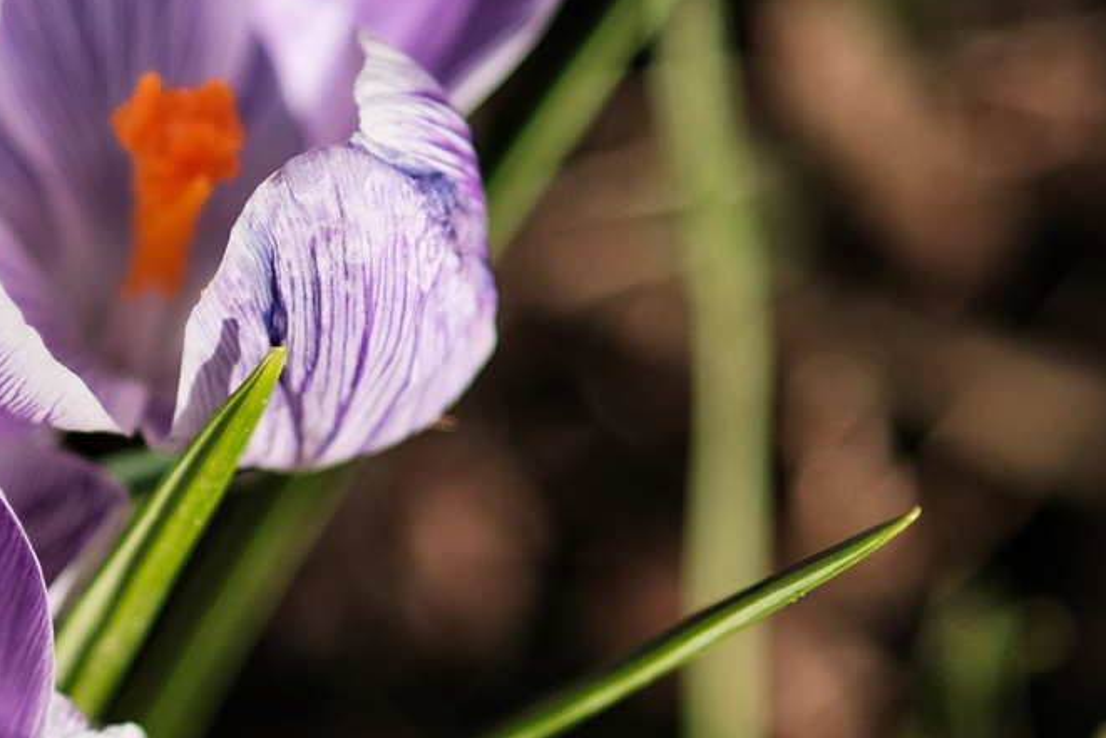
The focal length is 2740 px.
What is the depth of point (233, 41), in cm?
18.2
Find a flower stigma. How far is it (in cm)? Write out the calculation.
Pixel: (174, 171)
Opposite edges: (153, 290), (193, 86)
Size in the image = √((193 - 153)² + (290 - 86)²) = 208 px
Real size ≈ 1.3 cm
Depth = focal length · real size / size in the image = 2740 · 1.3 / 208 = 17.1 cm
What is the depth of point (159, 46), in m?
0.183
